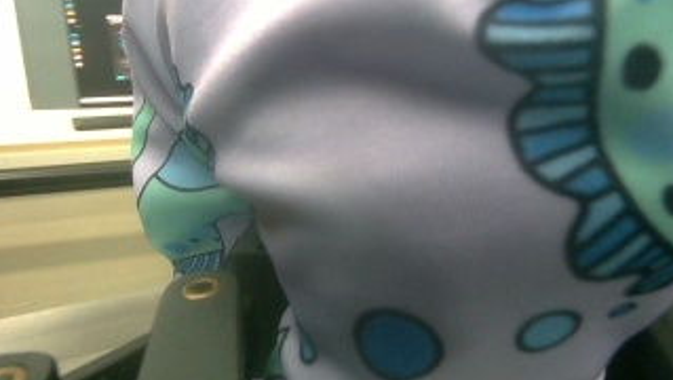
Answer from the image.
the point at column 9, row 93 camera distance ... 1.429 meters.
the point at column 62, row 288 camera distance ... 1.332 meters.
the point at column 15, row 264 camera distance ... 1.277 meters.
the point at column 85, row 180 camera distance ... 1.320 meters.
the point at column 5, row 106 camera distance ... 1.426 meters.
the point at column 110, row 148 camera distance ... 1.340 meters.
